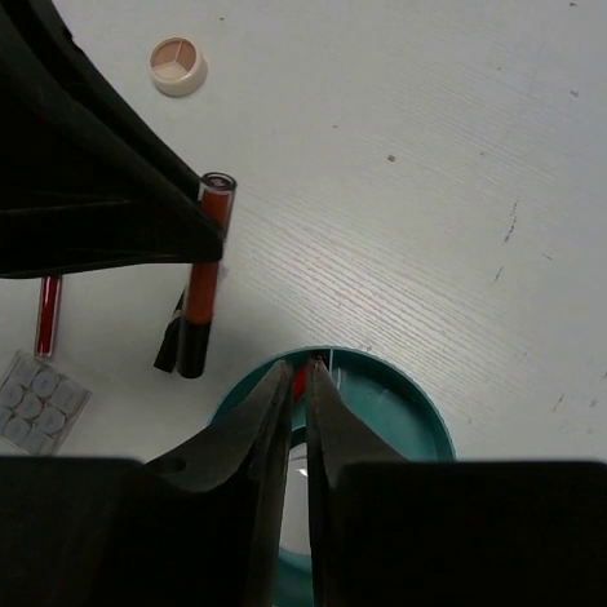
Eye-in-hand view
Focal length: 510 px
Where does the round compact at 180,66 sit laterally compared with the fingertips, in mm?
Just about 118 millimeters left.

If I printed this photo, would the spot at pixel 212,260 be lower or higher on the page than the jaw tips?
The spot at pixel 212,260 is higher in the photo.

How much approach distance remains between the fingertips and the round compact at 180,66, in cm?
Still 36.2 centimeters.

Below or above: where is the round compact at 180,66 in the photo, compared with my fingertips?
The round compact at 180,66 appears above the fingertips in the photo.

